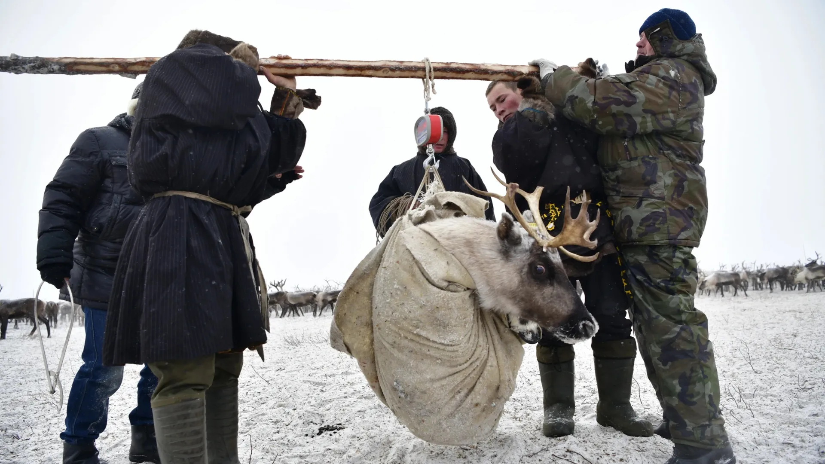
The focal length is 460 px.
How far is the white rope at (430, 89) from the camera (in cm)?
315.6
